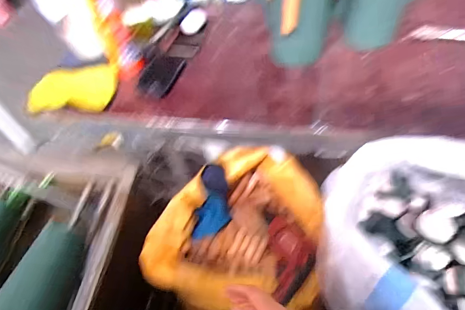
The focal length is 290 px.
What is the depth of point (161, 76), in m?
0.694
